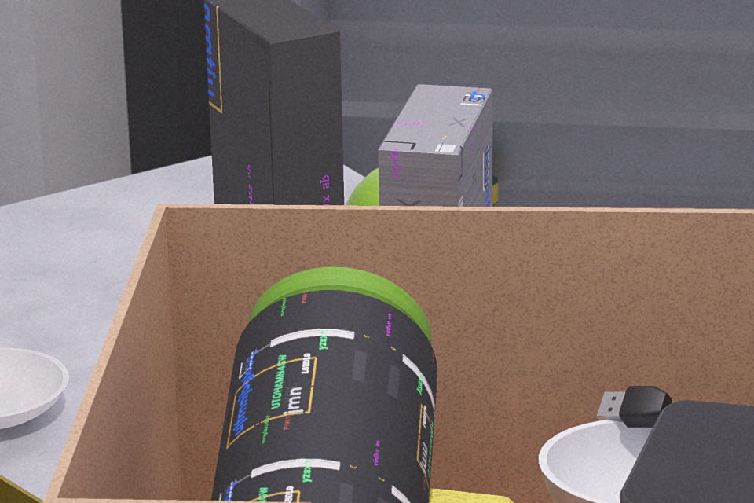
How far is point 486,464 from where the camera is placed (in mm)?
1111

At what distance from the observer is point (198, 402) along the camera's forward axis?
3.635ft

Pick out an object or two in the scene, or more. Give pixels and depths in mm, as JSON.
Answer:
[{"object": "plug", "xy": [634, 405], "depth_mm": 1007}]

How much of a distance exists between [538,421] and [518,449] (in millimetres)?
16

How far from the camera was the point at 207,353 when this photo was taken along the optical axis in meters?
1.098

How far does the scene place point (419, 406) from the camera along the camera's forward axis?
0.942 m

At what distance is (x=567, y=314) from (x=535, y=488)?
86 mm

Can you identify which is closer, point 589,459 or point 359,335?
point 359,335

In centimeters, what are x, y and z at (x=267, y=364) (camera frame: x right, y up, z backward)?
(-4.1, -4.2, -94.1)

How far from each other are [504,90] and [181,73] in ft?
2.955

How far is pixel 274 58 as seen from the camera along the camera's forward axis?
1253mm

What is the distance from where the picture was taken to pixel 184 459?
1.120 meters

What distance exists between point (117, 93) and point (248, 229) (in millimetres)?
2655

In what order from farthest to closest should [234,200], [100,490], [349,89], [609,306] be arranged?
1. [349,89]
2. [234,200]
3. [609,306]
4. [100,490]

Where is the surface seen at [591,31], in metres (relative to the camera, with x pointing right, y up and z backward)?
(0.244, 0.250, -2.853)

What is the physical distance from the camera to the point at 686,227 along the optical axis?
1.059 m

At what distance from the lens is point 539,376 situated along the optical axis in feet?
3.581

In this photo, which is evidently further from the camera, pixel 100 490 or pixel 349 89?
pixel 349 89
